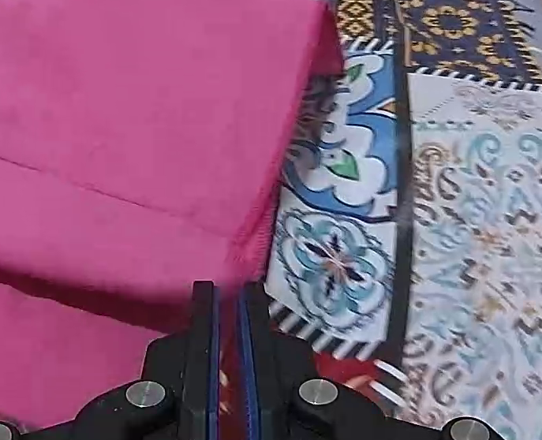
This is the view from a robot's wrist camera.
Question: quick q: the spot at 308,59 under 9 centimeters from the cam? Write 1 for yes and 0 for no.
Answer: 0

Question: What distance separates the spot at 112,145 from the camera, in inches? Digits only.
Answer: 7.2

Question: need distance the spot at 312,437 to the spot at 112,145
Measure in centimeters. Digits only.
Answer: 14.4

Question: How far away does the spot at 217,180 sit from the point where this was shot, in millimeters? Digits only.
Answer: 182

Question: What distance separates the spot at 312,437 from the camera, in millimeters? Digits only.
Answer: 75

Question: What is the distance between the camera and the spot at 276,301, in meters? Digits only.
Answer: 0.183

